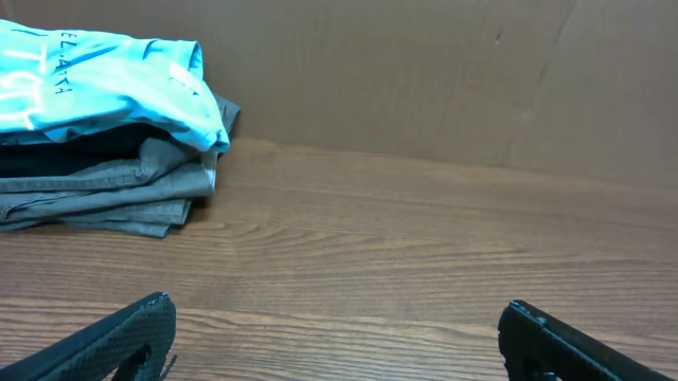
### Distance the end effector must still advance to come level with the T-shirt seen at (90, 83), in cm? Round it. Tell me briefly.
Something like 27 cm.

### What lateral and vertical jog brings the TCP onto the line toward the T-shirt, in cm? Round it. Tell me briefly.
It needs 24 cm left and 2 cm up.

